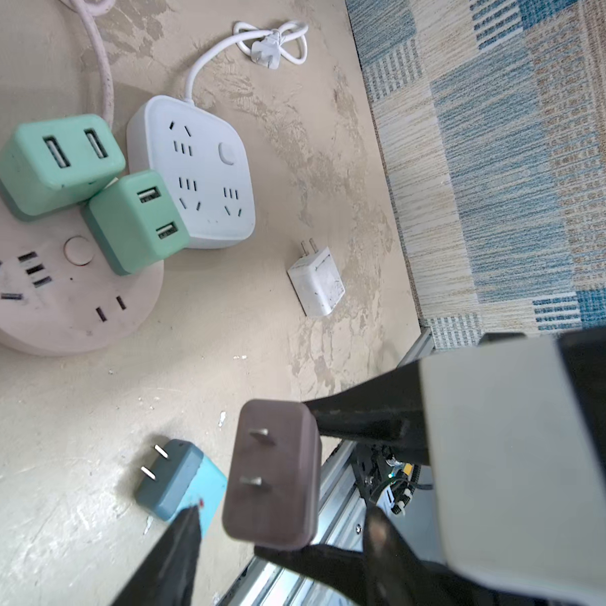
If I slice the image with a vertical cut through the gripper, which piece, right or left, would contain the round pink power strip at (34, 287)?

left

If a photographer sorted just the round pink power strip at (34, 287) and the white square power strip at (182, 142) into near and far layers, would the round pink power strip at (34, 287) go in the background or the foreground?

the foreground

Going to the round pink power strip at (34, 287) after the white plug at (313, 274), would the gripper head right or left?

left

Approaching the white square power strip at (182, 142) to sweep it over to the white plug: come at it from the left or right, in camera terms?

left

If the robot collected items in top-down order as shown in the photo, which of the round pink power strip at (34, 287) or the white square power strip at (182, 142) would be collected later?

the round pink power strip

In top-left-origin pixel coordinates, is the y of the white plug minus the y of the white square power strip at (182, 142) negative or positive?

positive

